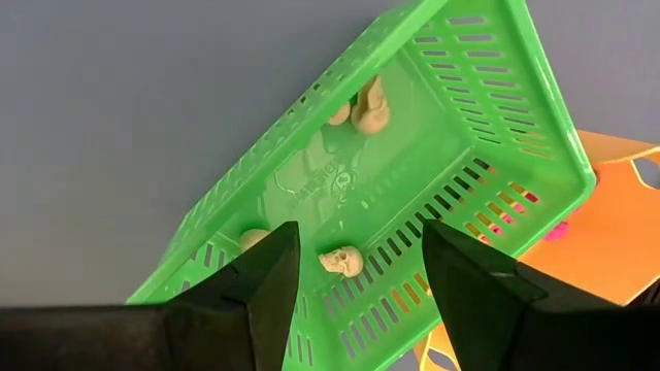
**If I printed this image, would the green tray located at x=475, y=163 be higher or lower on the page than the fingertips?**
higher

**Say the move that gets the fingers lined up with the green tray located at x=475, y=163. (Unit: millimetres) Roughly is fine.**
right: 67, up: 4

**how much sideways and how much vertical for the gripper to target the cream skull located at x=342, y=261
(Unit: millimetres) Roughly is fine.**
left: 3, down: 42

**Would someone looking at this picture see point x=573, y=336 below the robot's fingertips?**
yes

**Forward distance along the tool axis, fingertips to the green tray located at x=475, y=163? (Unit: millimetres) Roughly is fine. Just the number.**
74

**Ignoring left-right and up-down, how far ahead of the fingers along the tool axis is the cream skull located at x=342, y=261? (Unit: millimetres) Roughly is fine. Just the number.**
54

